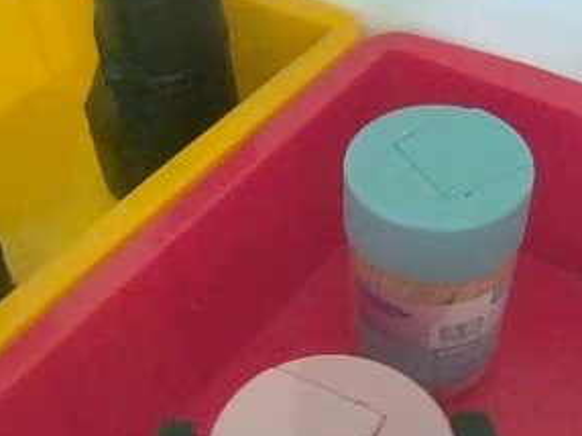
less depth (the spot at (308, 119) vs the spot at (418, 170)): spot at (418, 170)
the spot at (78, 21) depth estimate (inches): 14.7
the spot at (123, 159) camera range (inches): 11.9
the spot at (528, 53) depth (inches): 10.7
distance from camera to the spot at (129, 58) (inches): 10.5
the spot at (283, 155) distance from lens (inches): 9.8
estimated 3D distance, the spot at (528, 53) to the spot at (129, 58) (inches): 5.2
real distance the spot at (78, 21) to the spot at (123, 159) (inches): 4.2
